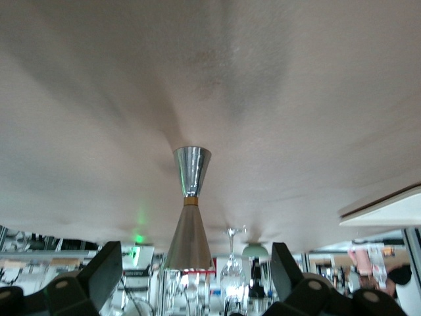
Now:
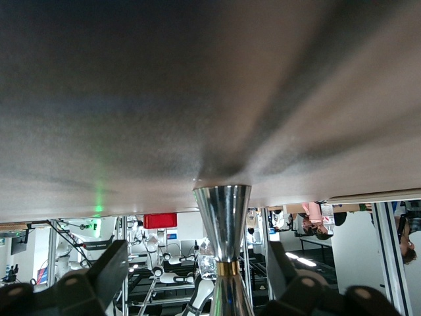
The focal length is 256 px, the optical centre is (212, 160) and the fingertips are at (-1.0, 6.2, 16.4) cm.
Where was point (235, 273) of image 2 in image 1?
[193, 204]
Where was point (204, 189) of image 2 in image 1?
[179, 149]
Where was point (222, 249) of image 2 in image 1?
[186, 188]
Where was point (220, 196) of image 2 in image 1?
[185, 150]
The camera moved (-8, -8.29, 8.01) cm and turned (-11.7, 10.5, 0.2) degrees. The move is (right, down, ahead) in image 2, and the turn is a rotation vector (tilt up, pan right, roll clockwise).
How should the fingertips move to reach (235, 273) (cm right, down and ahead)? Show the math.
Same point in image 1: (193, 204)
Lens distortion: small
With the camera's turn undone = (193, 204) rotated by (11.7, -10.5, -0.2) degrees = (145, 152)
Parallax in y = 152 − 273 = -121 px
Pixels from centre = 152 − 160 = -8 px
Depth = (focal length × move down − pixels from centre × move ahead) ÷ parallax = (256 × (-8.29) − (-8) × 8.01) ÷ (-121) = (-2122.24 − (-64.08)) ÷ (-121) = -2058.16 ÷ (-121) = 17.0 cm
Right of the camera = (x − centre x) × depth ÷ focal length = (235 − 212) × 17.0 ÷ 256 = 1.5 cm
Down from the camera = (y − centre y) × depth ÷ focal length = (273 − 160) × 17.0 ÷ 256 = 7.5 cm
Offset = (right, down, depth) − fingertips = (1.5, 7.5, 17.0) − (-1.0, 6.2, 16.4) = (2.5, 1.3, 0.6) cm
Between the fingers? maybe
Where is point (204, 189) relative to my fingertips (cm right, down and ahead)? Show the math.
Same point in image 1: (179, 149)
Lens distortion: small
With the camera's turn undone = (179, 149) rotated by (11.7, -10.5, -0.2) degrees = (127, 94)
Parallax in y = 94 − 189 = -95 px
Pixels from centre = 94 − 160 = -66 px
Depth = (focal length × move down − pixels from centre × move ahead) ÷ parallax = (256 × (-8.29) − (-66) × 8.01) ÷ (-95) = (-2122.24 − (-528.66)) ÷ (-95) = -1593.58 ÷ (-95) = 16.8 cm
Right of the camera = (x − centre x) × depth ÷ focal length = (204 − 212) × 16.8 ÷ 256 = -0.5 cm
Down from the camera = (y − centre y) × depth ÷ focal length = (189 − 160) × 16.8 ÷ 256 = 1.9 cm
Offset = (right, down, depth) − fingertips = (-0.5, 1.9, 16.8) − (-1.0, 6.2, 16.4) = (0.5, -4.3, 0.4) cm
Between the fingers? no
